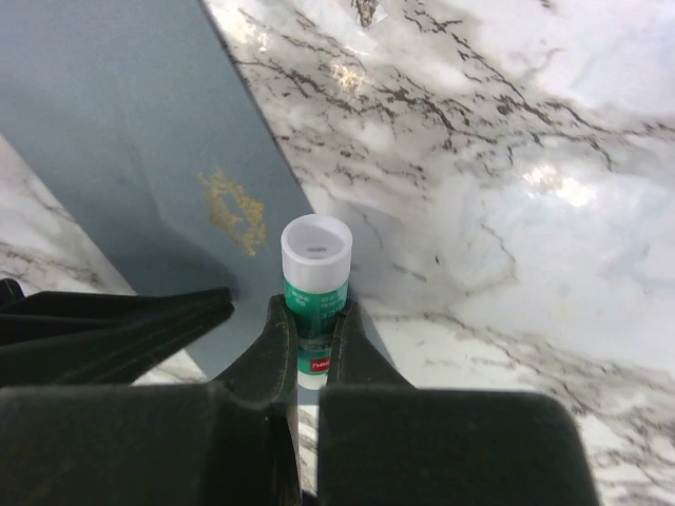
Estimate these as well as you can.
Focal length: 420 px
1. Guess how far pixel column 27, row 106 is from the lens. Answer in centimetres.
14.7cm or so.
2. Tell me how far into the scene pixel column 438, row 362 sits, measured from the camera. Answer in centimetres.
Maybe 16.6cm.
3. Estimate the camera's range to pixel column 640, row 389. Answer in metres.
Roughly 0.144m from the viewpoint.
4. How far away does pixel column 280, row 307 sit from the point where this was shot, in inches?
The camera is 5.1in from pixel column 280, row 307.
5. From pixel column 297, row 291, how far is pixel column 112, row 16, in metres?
Straight line: 0.095m.
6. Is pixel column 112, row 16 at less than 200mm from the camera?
yes
